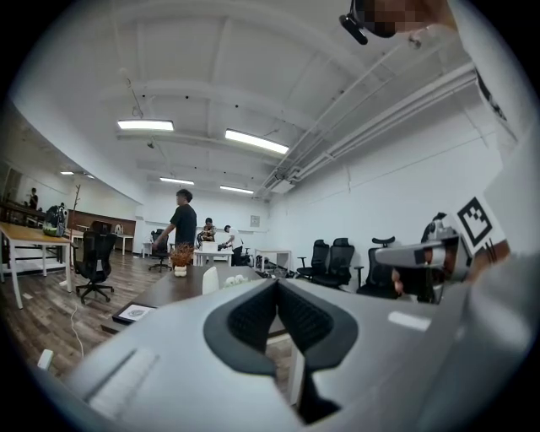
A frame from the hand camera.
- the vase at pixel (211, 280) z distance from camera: 45 centimetres
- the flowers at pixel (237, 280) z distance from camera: 64 centimetres
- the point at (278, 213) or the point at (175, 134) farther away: the point at (278, 213)
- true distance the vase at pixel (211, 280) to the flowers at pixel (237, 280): 23 centimetres
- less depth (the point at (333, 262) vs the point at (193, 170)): the point at (333, 262)
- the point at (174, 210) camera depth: 439 centimetres
